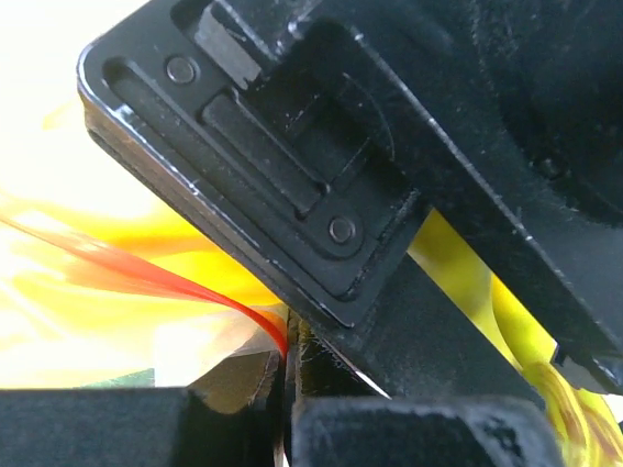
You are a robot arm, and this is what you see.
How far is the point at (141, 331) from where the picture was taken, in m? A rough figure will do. Around 0.15 meters.
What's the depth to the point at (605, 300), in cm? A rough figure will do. Depth: 6 centimeters.
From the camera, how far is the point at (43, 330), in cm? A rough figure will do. Depth: 15 centimeters.
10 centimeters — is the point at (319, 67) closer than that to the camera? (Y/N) Y
